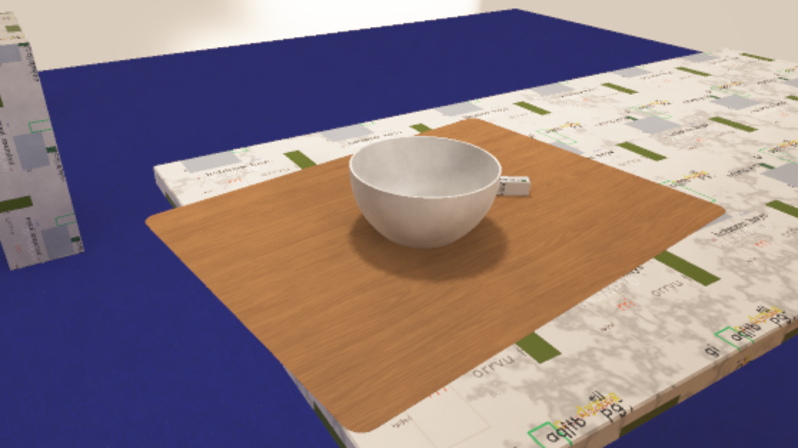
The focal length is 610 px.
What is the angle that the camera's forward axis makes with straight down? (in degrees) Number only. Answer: 61
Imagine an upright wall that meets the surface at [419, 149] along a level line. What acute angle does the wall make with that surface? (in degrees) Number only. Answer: 6
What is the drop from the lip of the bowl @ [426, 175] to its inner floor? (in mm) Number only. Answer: 78
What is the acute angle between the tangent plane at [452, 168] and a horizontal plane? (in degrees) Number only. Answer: 73
